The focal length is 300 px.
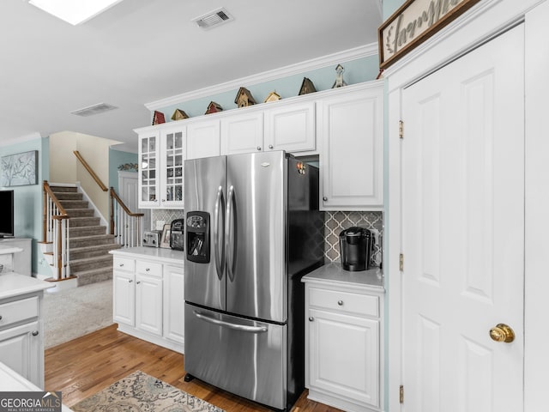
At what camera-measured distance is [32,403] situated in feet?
2.49

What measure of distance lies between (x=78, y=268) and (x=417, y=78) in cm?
600

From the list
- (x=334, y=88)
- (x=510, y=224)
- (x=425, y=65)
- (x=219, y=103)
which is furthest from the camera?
(x=219, y=103)

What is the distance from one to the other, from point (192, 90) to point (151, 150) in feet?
2.77

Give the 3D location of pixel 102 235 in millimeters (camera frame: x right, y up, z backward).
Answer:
(-3618, -622, -6316)

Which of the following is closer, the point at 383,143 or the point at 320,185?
the point at 383,143

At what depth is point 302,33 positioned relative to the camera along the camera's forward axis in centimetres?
226

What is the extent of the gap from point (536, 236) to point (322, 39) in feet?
6.64

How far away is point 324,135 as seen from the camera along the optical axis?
2.41 meters

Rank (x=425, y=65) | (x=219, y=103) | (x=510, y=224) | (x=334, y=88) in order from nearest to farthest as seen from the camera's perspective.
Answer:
(x=510, y=224) < (x=425, y=65) < (x=334, y=88) < (x=219, y=103)

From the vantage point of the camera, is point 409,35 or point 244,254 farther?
point 244,254

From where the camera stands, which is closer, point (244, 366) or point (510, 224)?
point (510, 224)

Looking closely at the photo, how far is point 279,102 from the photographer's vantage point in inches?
102

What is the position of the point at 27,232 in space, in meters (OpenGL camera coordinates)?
(-4.73, -0.50, -5.76)

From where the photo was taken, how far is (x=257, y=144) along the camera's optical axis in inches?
108

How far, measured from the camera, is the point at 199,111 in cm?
350

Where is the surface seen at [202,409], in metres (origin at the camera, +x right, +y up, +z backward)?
(-0.50, -1.40, -2.06)

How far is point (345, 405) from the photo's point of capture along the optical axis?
6.79ft

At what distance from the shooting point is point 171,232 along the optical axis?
3.34m

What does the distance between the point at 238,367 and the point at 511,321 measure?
1.69m

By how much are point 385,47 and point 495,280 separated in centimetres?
134

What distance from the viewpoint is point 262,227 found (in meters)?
2.05

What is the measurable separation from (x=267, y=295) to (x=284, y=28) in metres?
1.92
